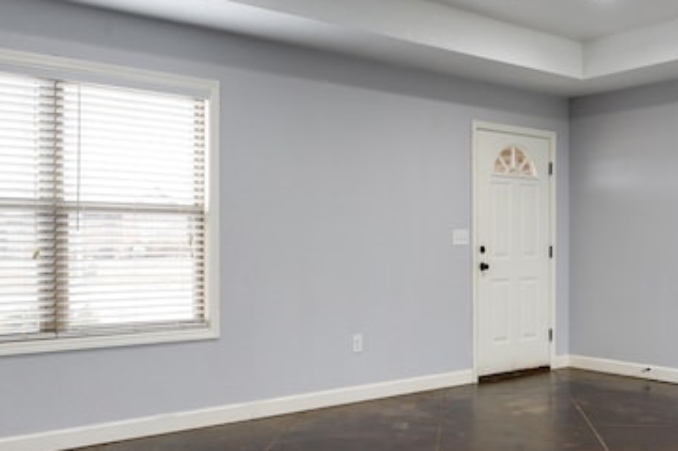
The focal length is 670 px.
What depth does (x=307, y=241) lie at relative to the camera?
468cm

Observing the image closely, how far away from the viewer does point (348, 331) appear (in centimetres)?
485

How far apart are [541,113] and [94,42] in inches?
153

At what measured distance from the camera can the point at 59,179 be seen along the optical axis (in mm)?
3885

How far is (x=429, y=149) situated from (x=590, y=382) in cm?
237

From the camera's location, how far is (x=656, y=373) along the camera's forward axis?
5496mm

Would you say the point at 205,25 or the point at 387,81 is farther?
the point at 387,81

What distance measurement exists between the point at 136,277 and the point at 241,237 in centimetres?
70

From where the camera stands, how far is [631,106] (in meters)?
5.79

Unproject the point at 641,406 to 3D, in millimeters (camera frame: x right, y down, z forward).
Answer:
(2146, 1286, 4609)

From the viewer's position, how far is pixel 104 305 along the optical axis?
4.02m

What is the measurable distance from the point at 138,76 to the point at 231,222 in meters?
1.05

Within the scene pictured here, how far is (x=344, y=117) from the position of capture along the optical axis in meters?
4.89

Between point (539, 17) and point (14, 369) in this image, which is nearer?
point (14, 369)

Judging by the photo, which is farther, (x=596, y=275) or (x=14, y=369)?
(x=596, y=275)

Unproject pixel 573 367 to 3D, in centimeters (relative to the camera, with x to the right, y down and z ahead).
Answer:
(220, 133, 611)

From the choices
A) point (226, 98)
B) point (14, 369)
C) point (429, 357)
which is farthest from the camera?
point (429, 357)

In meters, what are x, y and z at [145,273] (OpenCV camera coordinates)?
(-1.18, 0.30, 4.17)

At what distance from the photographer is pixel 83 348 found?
3.88 m

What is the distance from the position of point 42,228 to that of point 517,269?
3.83 m

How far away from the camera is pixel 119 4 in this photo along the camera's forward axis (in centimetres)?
391

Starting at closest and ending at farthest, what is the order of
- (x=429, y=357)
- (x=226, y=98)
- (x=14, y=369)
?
1. (x=14, y=369)
2. (x=226, y=98)
3. (x=429, y=357)

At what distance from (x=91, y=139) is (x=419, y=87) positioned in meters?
2.52
